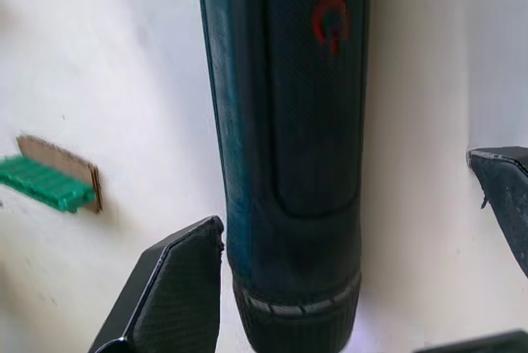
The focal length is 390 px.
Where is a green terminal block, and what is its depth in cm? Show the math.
Location: (33, 179)
Endpoints: (38, 199), (52, 168)
Size in the image = sqrt((52 - 38)^2 + (199 - 168)^2) = 34 px
Physical size ≈ 1.3 cm
Depth = focal length * physical size / size in the image = 390 * 1.3 / 34 = 14.9 cm
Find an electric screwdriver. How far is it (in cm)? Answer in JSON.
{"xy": [285, 9], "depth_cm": 6.8}
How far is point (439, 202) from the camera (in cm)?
11.0
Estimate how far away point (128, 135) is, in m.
0.130
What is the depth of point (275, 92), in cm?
7.4
